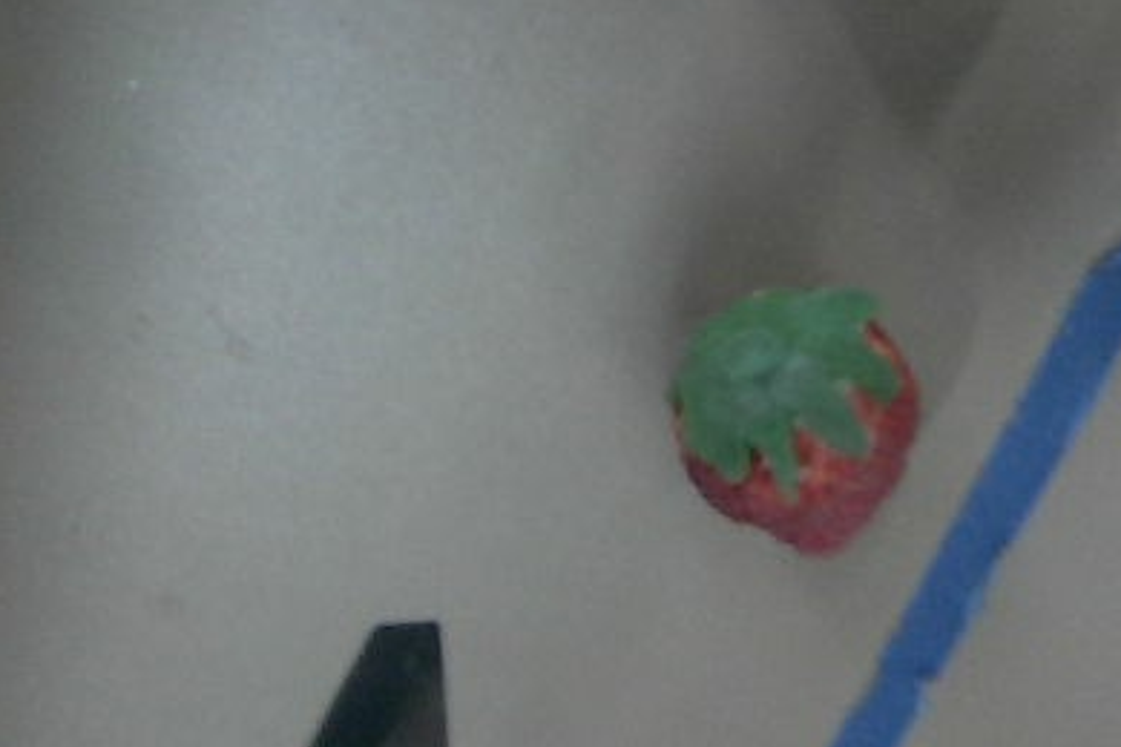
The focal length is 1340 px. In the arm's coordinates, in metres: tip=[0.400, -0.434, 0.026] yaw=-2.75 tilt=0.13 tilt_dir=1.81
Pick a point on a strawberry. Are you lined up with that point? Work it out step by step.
Strawberry: at (794, 389)
Where the gripper would land: (802, 523)
Gap right in the picture ≈ -0.001 m
Gap up in the picture ≈ 0.031 m
Picture right, in the arm's axes = (cos(yaw), sin(yaw)) = (cos(-2.75), sin(-2.75)) = (-0.924, -0.382)
Picture up, in the arm's axes = (-sin(yaw), cos(yaw)) = (0.382, -0.924)
Move = gap right × picture right + gap up × picture up = -0.001 × (-0.924, -0.382) + 0.031 × (0.382, -0.924) = (0.013, -0.028) m
Goal = tip + move = (0.400, -0.434) + (0.013, -0.028) = (0.413, -0.462) m
Length of the move = √(0.013² + (-0.028)²) = 0.031 m
Lined up (within 0.02 m)? 0.031 ≥ 0.02, so no
